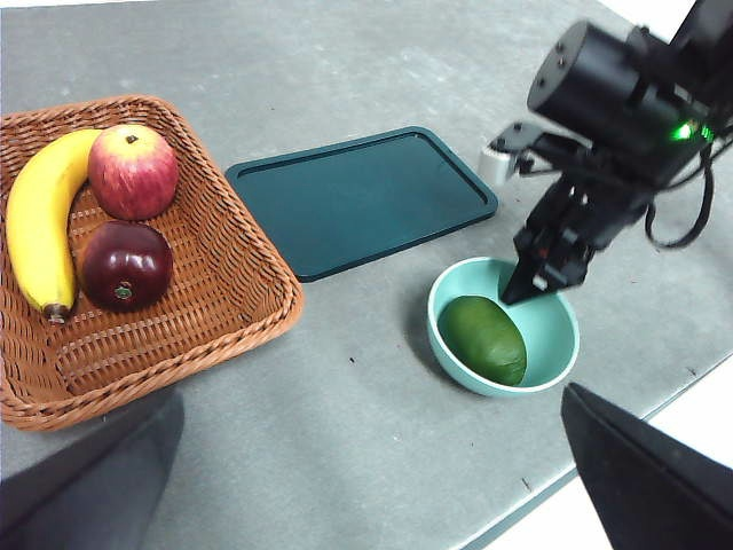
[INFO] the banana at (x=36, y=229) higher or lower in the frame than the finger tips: Higher.
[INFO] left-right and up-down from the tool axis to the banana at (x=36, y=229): Left: 250 mm, down: 32 mm.
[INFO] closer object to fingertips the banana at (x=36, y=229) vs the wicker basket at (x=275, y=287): The wicker basket.
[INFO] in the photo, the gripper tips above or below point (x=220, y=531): Above.
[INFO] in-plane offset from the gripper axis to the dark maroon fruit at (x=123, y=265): Left: 177 mm, down: 50 mm.
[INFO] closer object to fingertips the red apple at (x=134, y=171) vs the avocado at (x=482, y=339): The avocado.
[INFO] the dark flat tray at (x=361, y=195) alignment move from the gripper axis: Left: 15 mm, down: 42 mm.
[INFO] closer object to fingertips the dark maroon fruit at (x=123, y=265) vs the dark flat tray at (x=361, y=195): The dark maroon fruit.
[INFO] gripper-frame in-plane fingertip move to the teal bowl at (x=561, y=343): Right: 148 mm, down: 125 mm.
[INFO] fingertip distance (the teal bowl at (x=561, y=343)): 328 mm.
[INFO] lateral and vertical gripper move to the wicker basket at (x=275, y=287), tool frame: Left: 75 mm, down: 73 mm.
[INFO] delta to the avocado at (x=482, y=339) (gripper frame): Right: 82 mm, down: 117 mm, forward: 255 mm.
